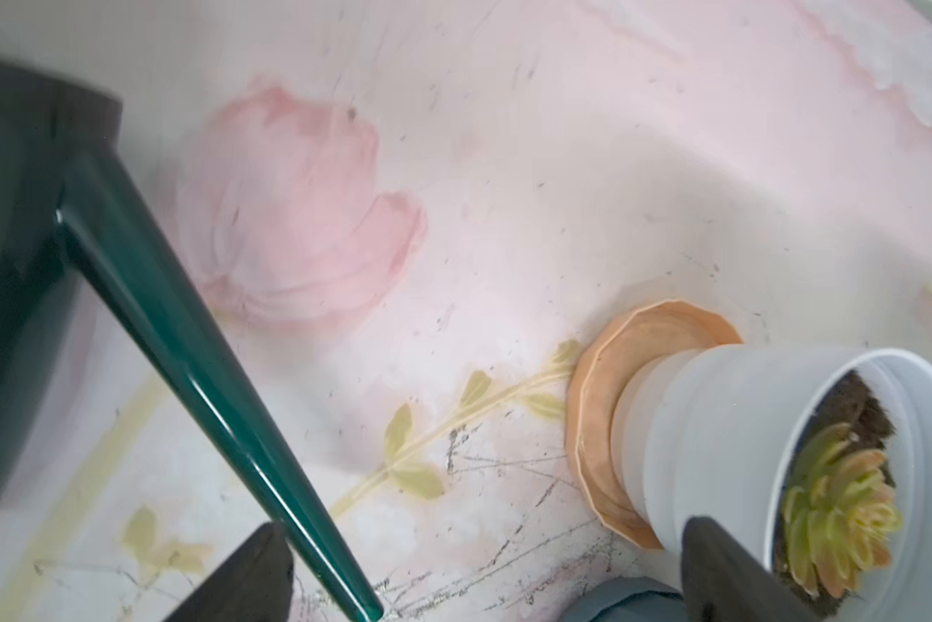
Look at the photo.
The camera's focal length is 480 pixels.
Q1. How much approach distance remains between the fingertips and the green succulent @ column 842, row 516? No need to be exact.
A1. 6 centimetres

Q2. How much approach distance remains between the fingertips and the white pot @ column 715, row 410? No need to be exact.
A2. 9 centimetres

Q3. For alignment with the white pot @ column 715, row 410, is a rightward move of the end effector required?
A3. yes

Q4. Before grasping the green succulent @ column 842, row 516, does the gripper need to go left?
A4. no

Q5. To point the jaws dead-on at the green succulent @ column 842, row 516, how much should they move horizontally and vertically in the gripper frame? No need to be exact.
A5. right: 14 centimetres, down: 7 centimetres

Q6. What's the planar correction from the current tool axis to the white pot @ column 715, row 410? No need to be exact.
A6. right: 10 centimetres, down: 5 centimetres

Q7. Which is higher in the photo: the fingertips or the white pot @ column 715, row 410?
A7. the white pot @ column 715, row 410

